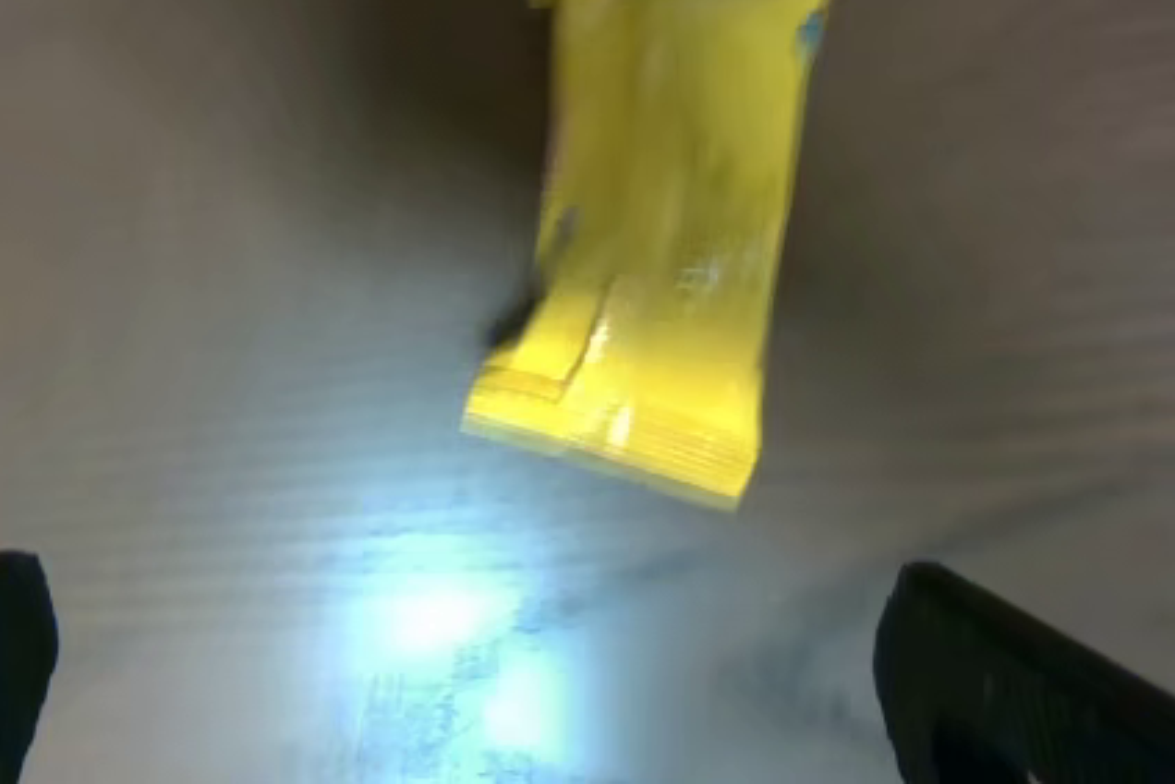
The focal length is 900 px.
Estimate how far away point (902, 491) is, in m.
0.215
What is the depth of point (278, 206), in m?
0.220
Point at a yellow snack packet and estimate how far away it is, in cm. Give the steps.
Location: (622, 386)
Endpoints: (546, 188), (781, 226)
Size in the image = sqrt((781 - 546)**2 + (226 - 188)**2) = 238 px
Real size ~ 5.1 cm
Depth = focal length * real size / size in the image = 900 * 5.1 / 238 = 19.3 cm
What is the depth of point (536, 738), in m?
0.223
